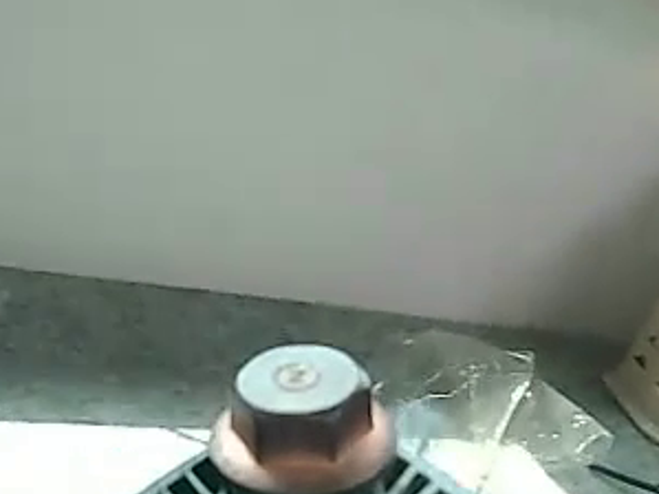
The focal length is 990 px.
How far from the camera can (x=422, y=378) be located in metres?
0.592

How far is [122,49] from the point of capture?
0.475 m

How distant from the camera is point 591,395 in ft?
2.213

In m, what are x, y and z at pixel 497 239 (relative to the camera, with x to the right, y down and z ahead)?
(0.105, -0.005, 0.623)

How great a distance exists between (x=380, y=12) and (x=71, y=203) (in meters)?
0.184

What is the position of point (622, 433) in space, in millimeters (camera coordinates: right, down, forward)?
(190, 121, 643)

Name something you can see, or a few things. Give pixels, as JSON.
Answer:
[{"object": "bolt", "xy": [300, 417]}]

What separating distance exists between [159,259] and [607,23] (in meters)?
0.280

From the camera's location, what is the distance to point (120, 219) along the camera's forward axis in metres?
0.521

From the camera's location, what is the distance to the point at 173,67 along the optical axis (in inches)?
19.24

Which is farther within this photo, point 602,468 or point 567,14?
point 602,468

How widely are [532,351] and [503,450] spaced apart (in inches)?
5.66

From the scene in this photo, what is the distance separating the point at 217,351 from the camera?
0.544 m

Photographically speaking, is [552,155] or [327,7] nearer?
[327,7]

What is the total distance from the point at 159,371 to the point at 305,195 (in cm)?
12.8

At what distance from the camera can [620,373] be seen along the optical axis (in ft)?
2.181

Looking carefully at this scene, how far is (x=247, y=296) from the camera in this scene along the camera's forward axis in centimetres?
60.6

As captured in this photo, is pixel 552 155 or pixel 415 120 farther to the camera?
pixel 552 155
